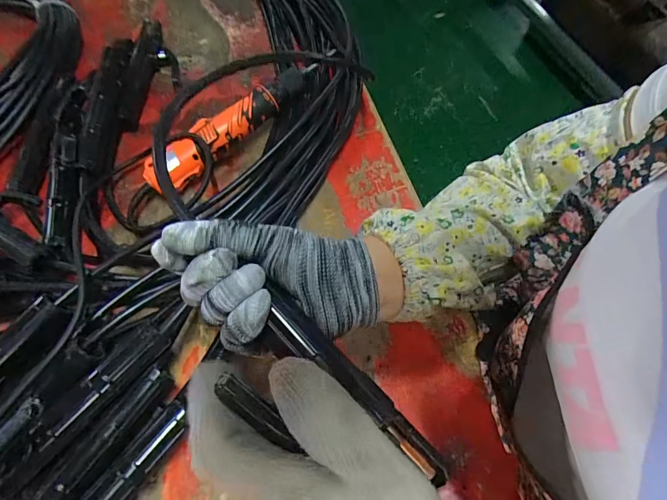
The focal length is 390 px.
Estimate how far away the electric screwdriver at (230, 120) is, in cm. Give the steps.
Edges: (149, 184), (317, 63)
Real span parallel to the image plane ≈ 25.4 cm
Span in pixels = √((317 - 149)² + (184 - 63)²) = 207 px
Distance from the camera = focal length · real span / span in pixels = 390 · 25.4 / 207 = 47.9 cm
